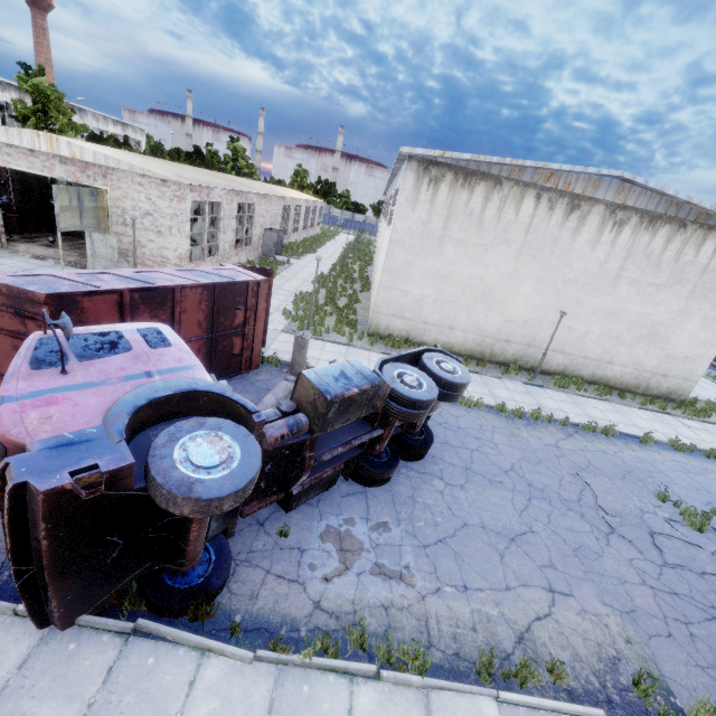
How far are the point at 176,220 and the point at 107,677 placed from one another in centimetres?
1738

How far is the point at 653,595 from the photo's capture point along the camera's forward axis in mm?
7078

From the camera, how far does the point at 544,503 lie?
891 cm

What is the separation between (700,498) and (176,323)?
15.6 metres

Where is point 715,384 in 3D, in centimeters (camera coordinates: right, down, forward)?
(2324, 171, 2328)

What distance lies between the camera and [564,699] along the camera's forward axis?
5.11m

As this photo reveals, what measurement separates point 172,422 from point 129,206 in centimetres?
1659

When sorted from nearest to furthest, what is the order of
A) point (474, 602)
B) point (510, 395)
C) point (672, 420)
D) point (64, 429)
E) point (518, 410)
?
1. point (64, 429)
2. point (474, 602)
3. point (518, 410)
4. point (510, 395)
5. point (672, 420)

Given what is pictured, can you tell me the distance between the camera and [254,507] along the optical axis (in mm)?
6254

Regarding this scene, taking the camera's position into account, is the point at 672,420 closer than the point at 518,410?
No

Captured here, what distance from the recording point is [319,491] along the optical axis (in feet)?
24.8

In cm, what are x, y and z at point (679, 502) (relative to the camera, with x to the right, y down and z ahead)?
(902, 406, 1004)

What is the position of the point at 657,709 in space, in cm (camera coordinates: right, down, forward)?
(432, 508, 516)

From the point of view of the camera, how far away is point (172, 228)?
56.4 ft

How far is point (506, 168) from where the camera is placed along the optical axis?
47.6ft

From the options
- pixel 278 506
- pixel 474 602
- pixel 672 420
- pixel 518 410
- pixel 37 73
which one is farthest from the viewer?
pixel 37 73

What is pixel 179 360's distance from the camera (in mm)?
5371

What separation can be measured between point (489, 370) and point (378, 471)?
35.1ft

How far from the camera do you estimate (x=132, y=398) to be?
14.4ft

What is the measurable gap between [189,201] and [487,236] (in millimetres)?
14028

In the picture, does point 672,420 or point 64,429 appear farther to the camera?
point 672,420

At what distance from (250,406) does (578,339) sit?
17.1m
